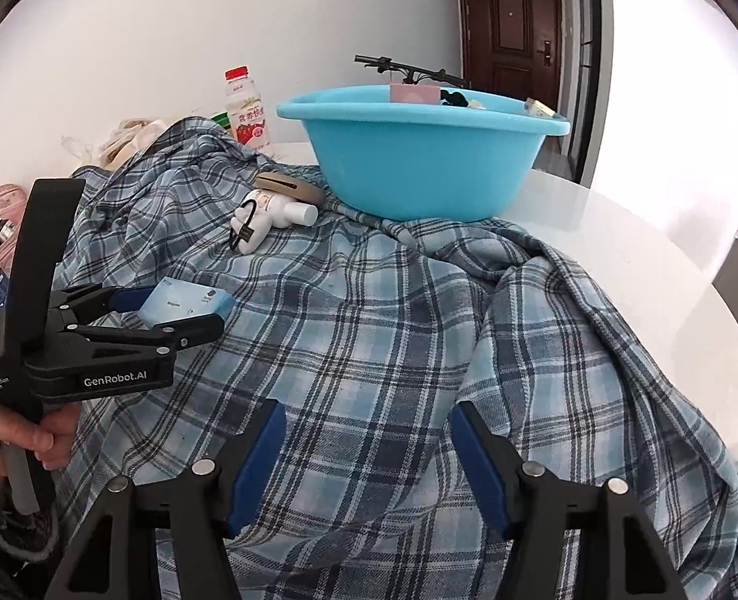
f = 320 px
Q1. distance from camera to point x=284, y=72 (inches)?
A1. around 39.0 in

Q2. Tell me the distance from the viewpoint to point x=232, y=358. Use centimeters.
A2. around 21.4 cm

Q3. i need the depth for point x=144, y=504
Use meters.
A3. around 0.053 m

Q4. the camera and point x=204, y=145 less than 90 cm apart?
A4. yes

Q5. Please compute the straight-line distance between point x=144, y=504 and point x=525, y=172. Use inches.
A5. around 13.2 in

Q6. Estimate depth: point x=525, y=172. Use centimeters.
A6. around 25.4 cm

